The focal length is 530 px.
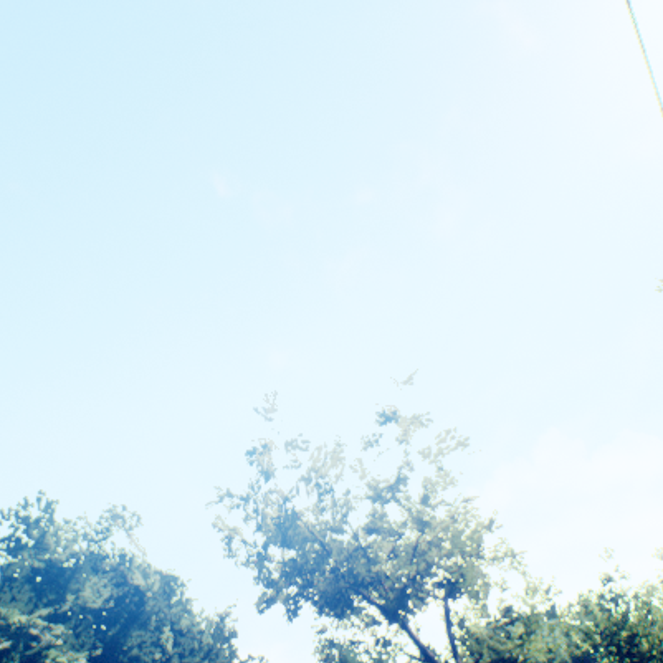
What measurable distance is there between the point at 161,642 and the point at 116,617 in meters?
6.32

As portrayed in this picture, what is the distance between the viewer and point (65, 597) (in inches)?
1645

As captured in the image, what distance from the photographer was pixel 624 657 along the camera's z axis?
2353 inches

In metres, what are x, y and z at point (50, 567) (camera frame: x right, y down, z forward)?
(-24.57, 21.17, 41.71)

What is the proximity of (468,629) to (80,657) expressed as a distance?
3160 cm

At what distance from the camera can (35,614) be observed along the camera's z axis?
1457 inches

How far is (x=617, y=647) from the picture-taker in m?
56.3

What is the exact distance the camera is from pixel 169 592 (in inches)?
2096

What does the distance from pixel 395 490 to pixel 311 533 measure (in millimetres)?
5426

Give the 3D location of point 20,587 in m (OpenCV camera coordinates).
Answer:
(-25.02, 21.10, 38.04)

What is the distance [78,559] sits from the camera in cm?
4727

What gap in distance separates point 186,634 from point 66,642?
1468 centimetres

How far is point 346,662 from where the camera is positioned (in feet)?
233

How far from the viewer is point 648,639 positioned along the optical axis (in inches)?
2208

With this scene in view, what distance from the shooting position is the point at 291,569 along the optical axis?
2564cm

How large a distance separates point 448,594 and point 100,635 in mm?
34006

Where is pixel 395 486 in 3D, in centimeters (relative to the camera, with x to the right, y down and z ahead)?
(284, 761, 2433)

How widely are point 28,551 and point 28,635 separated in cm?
794
